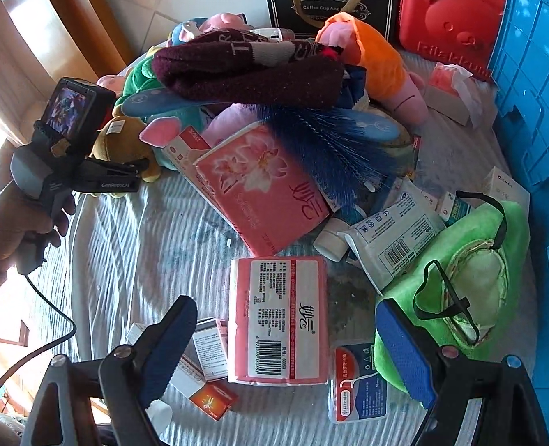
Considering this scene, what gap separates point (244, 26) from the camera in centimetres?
38.7

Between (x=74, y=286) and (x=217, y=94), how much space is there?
34.8 cm

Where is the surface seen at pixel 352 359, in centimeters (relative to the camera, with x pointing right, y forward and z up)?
(6.8, 19.3, -12.0)

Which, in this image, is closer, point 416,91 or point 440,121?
point 416,91

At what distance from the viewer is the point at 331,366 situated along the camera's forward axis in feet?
0.635

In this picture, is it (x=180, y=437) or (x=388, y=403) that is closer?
(x=388, y=403)

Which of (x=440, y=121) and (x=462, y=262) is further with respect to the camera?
(x=440, y=121)

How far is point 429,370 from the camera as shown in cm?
6.0

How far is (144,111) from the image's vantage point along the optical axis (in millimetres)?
199

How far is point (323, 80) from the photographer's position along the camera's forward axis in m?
0.180

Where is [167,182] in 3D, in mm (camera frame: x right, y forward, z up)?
(-156, 345, 59)

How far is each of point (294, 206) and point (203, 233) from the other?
0.129 meters

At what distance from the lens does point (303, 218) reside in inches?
9.30

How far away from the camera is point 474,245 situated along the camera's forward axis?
0.168 metres

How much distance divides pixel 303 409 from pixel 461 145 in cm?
41.0

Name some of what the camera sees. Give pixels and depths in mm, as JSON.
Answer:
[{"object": "maroon knit", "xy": [243, 72], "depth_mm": 183}, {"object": "blue brush", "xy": [326, 138], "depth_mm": 202}, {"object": "pink tissue pack", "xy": [277, 318], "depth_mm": 199}, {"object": "green cloth bag", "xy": [465, 281], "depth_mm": 169}]

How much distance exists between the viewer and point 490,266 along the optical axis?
0.163 metres

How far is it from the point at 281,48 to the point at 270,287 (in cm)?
20.9
